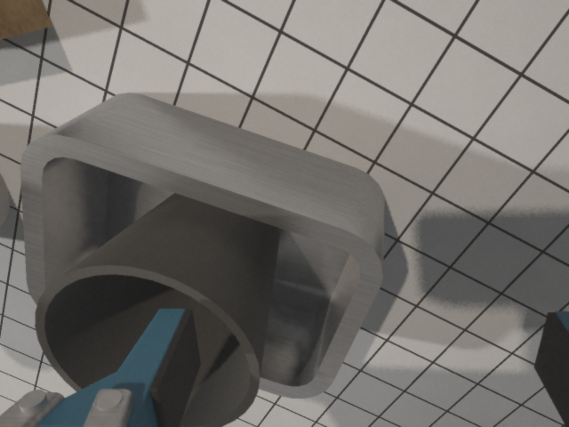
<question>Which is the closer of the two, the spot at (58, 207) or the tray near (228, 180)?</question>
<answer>the tray near (228, 180)</answer>
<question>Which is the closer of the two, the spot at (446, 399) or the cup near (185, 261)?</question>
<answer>the cup near (185, 261)</answer>
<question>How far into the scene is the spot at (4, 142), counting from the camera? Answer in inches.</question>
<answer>8.4in</answer>
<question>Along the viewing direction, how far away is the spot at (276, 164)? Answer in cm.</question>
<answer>16.8cm</answer>
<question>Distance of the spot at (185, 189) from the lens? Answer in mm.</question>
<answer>149mm</answer>
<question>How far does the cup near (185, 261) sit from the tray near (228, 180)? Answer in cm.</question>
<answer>3.2cm</answer>
